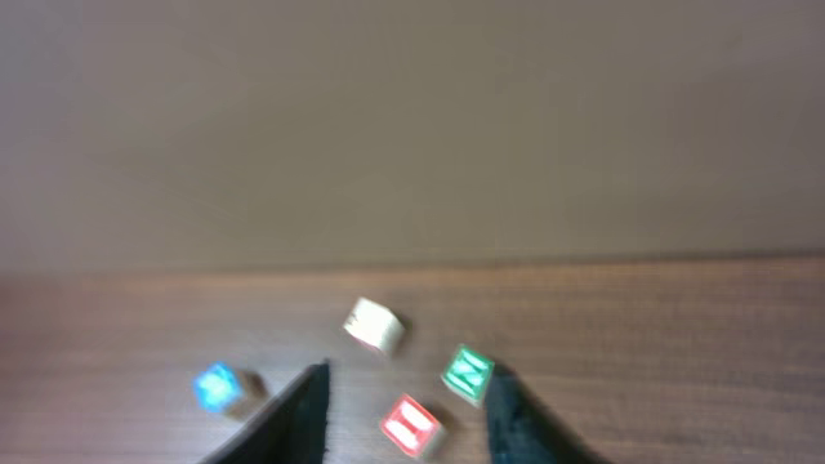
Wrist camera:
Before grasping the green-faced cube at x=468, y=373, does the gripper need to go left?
No.
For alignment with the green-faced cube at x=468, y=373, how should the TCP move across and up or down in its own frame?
Move the gripper 4.4 centimetres right and 15.5 centimetres down.
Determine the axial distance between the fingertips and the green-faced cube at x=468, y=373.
It's 16.8 centimetres.
